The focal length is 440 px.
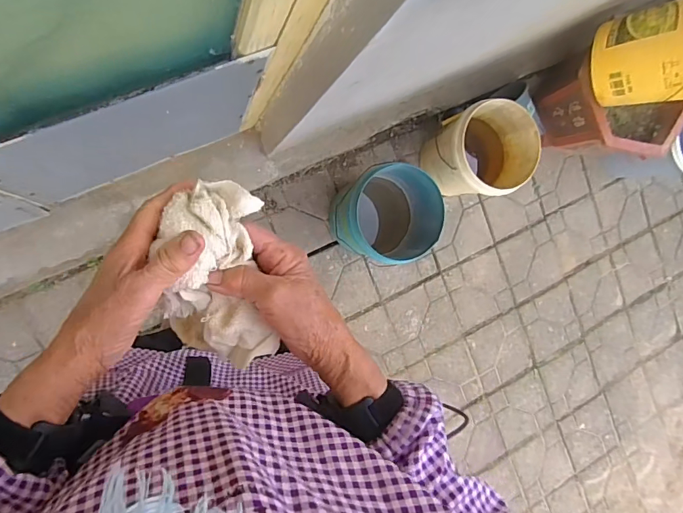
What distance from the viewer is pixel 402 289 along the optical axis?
57.56 inches

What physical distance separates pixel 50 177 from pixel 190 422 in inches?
32.03

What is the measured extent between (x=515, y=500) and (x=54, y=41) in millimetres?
1903

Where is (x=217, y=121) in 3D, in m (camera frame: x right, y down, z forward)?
(-0.323, -0.348, 1.107)

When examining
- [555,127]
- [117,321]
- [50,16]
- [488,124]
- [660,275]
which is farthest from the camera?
[660,275]

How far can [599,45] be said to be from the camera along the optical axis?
4.035ft

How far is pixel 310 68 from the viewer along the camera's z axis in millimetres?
739

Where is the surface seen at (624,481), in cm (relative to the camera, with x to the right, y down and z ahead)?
(109.9, 88.1, 180.9)

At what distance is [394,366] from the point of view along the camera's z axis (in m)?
1.45

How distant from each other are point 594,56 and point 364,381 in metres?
1.27

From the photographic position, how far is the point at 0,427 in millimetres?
276

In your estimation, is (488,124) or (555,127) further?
(555,127)

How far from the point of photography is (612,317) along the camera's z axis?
1800mm

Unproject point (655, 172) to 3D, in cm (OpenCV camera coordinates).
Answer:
(121.8, -32.8, 181.6)

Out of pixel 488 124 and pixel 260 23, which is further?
pixel 488 124

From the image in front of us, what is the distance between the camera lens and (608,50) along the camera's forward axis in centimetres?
120.5

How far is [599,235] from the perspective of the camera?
5.729 feet

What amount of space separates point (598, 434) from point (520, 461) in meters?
0.36

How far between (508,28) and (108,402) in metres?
1.25

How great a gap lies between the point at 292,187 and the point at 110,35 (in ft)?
2.59

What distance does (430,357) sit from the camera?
59.23 inches

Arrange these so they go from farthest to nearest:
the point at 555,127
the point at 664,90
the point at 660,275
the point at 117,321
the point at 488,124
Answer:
the point at 660,275 → the point at 555,127 → the point at 488,124 → the point at 664,90 → the point at 117,321

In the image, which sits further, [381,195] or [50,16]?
[381,195]
